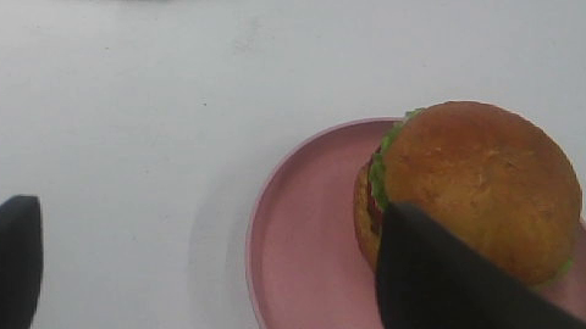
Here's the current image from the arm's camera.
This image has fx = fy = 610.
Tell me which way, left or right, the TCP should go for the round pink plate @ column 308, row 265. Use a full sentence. From the hand's current position, the round pink plate @ column 308, row 265 is to the right.
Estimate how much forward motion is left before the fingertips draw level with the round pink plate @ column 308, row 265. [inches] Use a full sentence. The forward offset of the round pink plate @ column 308, row 265 from the gripper's fingertips along the gripper's pointing direction is 8.1 in.
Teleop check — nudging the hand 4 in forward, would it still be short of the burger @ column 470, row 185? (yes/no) Yes
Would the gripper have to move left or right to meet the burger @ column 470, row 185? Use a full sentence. Aligning the TCP with the burger @ column 470, row 185 requires a shift to the right.
